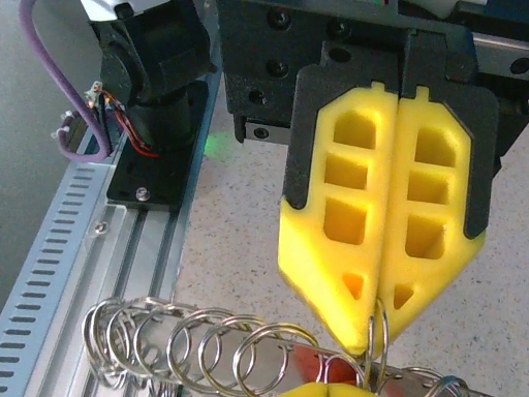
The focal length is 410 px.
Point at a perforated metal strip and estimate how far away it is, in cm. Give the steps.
Location: (24, 323)
Endpoints: (7, 303), (50, 320)
Size in the image = √((50 − 7)² + (320 − 303)²) = 46 px
Physical size ≈ 3.9 cm
Distance = focal length × physical size ÷ size in the image = 410 × 3.9 ÷ 46 = 34.8 cm
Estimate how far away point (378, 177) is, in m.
0.097
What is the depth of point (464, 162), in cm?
10.1
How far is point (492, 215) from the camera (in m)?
0.468
